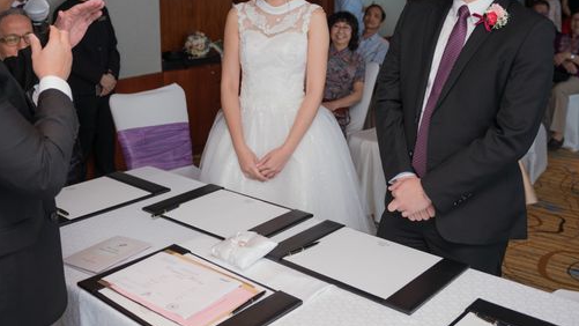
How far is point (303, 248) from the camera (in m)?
1.683
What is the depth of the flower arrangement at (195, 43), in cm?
580.1
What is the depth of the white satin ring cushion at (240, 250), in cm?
163.1
